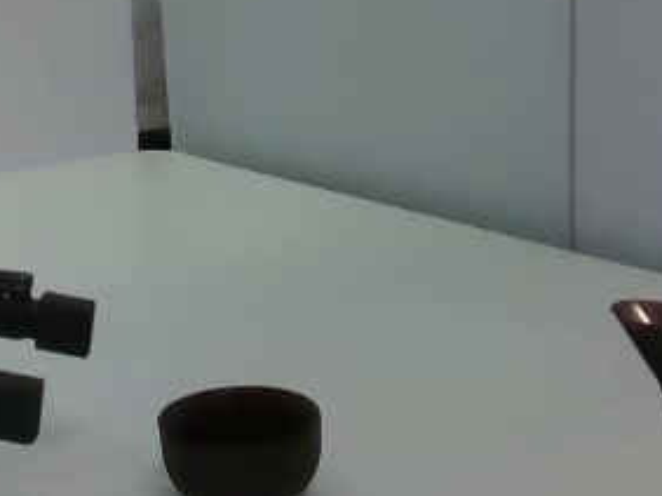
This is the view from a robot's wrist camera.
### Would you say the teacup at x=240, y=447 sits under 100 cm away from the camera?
yes

